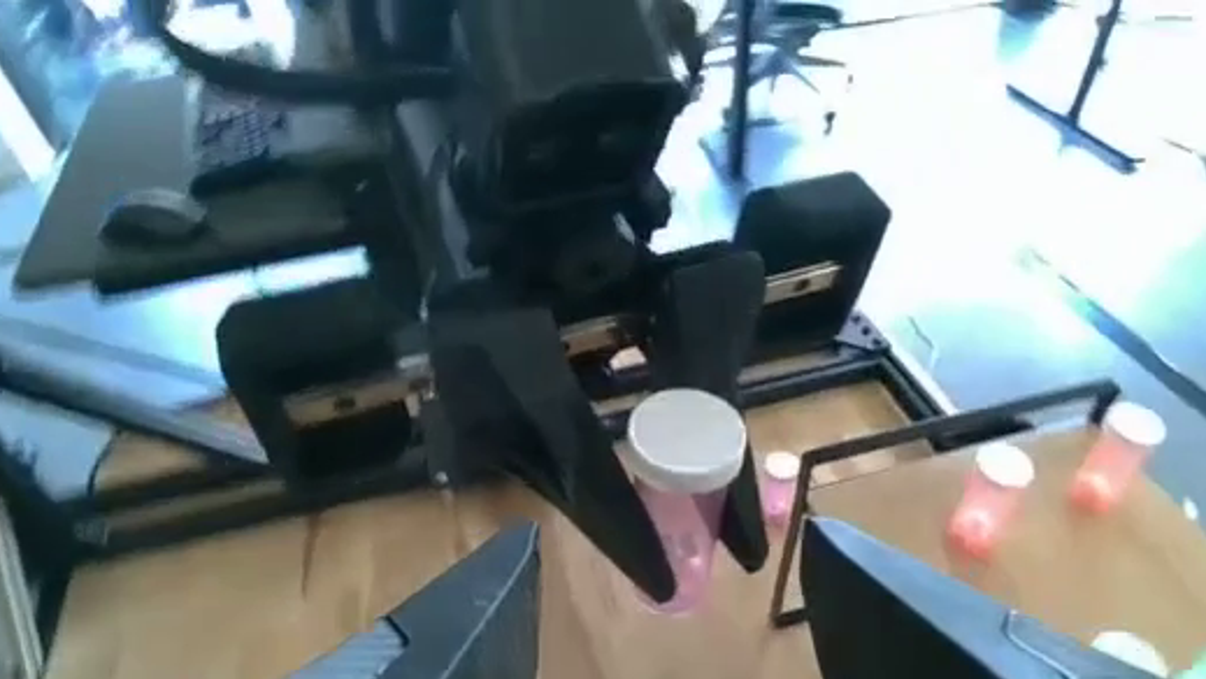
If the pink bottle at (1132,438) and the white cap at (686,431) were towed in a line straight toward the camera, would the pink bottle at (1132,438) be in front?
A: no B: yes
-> A
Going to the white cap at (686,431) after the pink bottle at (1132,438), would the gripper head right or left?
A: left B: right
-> A
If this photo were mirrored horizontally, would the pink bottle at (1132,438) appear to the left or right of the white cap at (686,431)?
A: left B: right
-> A
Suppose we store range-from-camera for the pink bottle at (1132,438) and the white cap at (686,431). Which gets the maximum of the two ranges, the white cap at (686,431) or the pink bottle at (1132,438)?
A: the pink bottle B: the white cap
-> A
